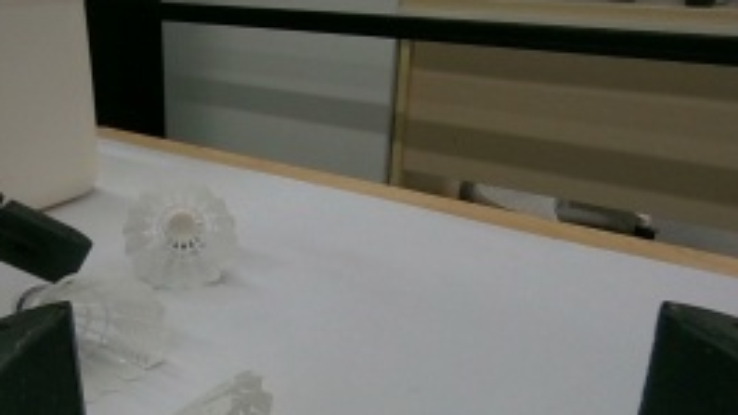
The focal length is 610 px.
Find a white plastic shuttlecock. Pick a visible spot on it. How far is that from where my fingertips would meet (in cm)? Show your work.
Where the fingertips would meet: pixel (353, 321), depth ≈ 11.2 cm
White plastic shuttlecock: pixel (182, 224), depth ≈ 34.4 cm
Forward = object depth - fingertip depth = 34.4 - 11.2 = 23.2 cm
Right of the fingertips ≈ -7.9 cm
Down from the fingertips ≈ -4.2 cm
Total distance = sqrt(forward^2 + right^2 + down^2) = sqrt(23.2^2 + (-7.9)^2 + (-4.2)^2) = 24.9 cm
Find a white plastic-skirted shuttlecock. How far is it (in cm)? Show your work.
Location: (121, 321)
Edges: (69, 279), (143, 370)
Size in pixels = sqrt((143 - 69)^2 + (370 - 279)^2) = 117 px
Physical size ≈ 5.4 cm
Distance from the camera = focal length * physical size / size in pixels = 610 * 5.4 / 117 = 28.2 cm
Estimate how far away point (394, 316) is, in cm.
32.6
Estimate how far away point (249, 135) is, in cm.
175.3
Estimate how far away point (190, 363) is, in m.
0.283
